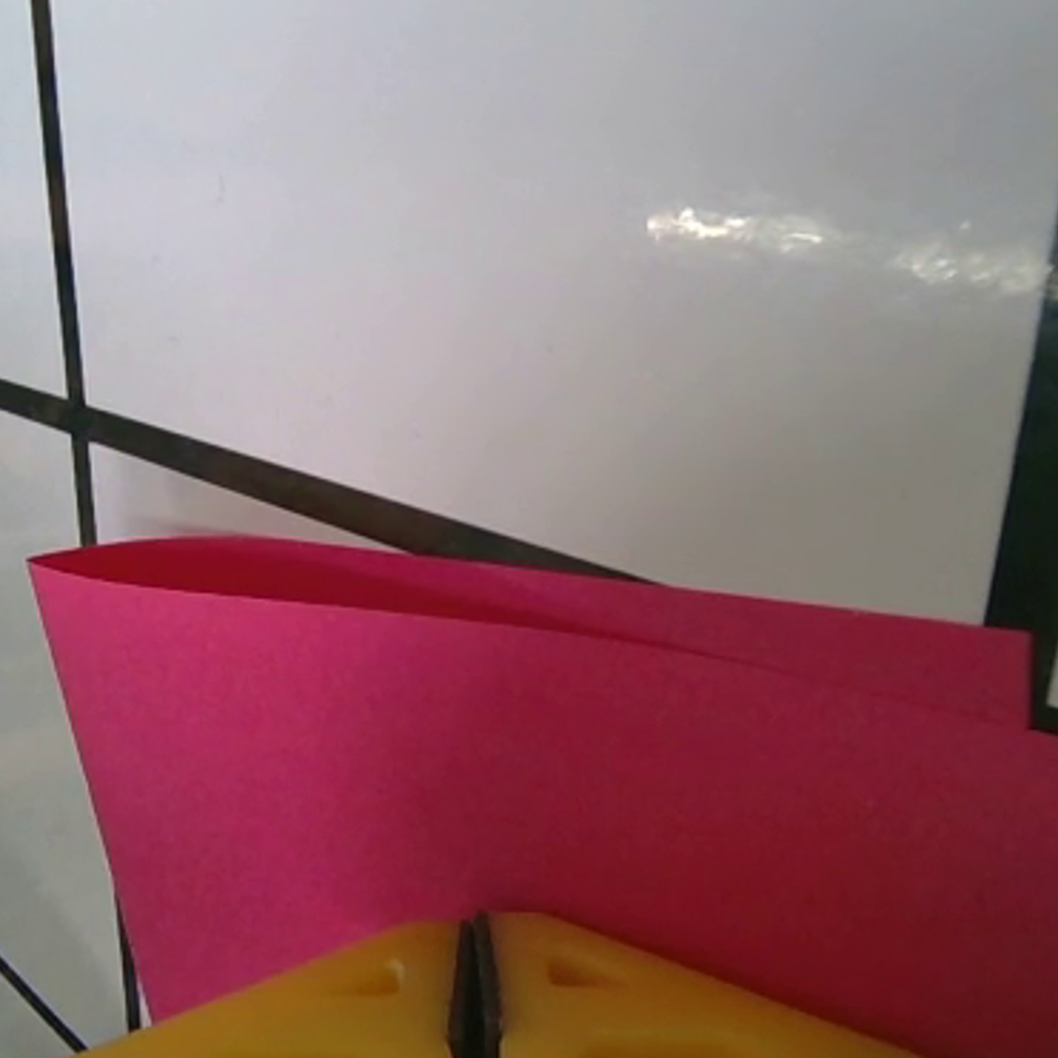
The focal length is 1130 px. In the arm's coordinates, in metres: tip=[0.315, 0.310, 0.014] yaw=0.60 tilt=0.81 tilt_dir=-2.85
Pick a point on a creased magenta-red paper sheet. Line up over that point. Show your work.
Creased magenta-red paper sheet: pixel (343, 745)
Where the gripper would land: (502, 959)
Error right in the picture: about -0.011 m
Error up in the picture: about 0.019 m
Picture right, in the arm's axes = (cos(yaw), sin(yaw)) = (cos(0.60), sin(0.60)) = (0.825, 0.565)
Picture up, in the arm's axes = (-sin(yaw), cos(yaw)) = (-0.565, 0.825)
Move = error right * picture right + error up * picture up = -0.011 * (0.825, 0.565) + 0.019 * (-0.565, 0.825) = (-0.020, 0.009) m
Target = tip + move = (0.315, 0.310) + (-0.020, 0.009) = (0.295, 0.319) m
Distance to move = sqrt((-0.020)^2 + 0.009^2) = 0.022 m
Lined up before moving (within 0.02 m)? 0.022 >= 0.02, so no
